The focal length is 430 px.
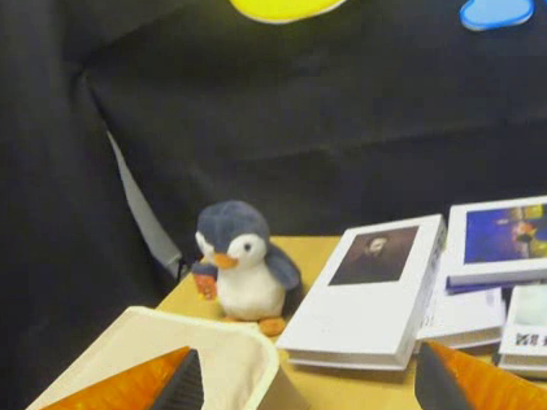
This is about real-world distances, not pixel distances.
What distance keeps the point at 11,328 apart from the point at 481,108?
45.72 inches

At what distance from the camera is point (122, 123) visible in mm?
1090

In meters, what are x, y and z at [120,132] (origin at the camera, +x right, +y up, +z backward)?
(-0.429, 0.224, -1.117)

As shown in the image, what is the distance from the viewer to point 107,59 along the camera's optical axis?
3.306ft

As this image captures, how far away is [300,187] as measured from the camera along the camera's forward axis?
88.2 centimetres

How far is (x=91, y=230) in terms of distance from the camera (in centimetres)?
110.7

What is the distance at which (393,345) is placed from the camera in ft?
1.348

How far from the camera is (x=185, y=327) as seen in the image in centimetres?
46.7

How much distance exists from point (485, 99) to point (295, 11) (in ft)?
1.244

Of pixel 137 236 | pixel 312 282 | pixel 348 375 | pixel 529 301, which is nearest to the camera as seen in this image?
pixel 529 301

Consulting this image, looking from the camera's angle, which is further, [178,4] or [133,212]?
[133,212]

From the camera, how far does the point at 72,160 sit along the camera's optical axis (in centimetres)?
106.3

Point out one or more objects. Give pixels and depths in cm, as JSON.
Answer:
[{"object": "penguin plush", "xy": [244, 262], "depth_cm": 58.7}]

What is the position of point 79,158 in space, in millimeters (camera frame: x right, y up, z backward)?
(-535, 138, -1083)

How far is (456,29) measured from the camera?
0.570 metres

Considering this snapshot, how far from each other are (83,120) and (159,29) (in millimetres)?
390

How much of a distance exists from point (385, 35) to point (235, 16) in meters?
0.308
